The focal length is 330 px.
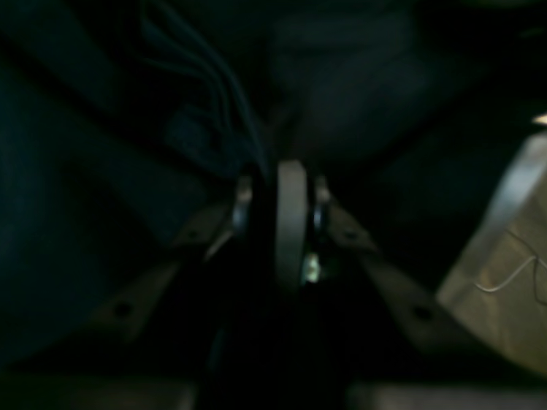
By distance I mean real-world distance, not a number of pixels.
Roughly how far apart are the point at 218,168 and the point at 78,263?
66 mm

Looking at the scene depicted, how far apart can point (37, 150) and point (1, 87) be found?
27mm

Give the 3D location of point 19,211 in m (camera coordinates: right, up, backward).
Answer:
(-0.098, -0.003, -0.127)

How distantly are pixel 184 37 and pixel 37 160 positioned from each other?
7.6 centimetres

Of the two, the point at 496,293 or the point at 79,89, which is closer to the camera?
the point at 79,89

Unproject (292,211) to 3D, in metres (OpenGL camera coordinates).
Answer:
(0.006, -0.002, -0.101)

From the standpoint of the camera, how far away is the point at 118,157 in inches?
5.48

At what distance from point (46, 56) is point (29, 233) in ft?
0.237

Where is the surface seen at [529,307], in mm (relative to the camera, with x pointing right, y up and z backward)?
(825, -330, -1067)

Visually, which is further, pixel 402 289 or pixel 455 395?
pixel 402 289

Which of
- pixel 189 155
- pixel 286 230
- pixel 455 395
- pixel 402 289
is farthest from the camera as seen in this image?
pixel 189 155

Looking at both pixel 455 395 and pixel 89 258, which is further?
pixel 89 258

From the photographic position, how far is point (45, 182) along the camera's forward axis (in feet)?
0.425

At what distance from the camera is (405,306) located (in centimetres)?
6.3

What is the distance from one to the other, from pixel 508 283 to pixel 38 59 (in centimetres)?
130.0

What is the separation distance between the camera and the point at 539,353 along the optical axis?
104.7 cm

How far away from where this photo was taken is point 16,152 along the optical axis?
0.128 m

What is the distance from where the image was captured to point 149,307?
0.203 ft

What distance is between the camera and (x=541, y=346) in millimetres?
1052

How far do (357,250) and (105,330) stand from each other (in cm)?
5.5

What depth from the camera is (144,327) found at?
0.188 feet

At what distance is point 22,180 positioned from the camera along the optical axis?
0.419 ft

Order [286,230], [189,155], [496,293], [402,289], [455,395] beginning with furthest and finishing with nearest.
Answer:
[496,293]
[189,155]
[286,230]
[402,289]
[455,395]
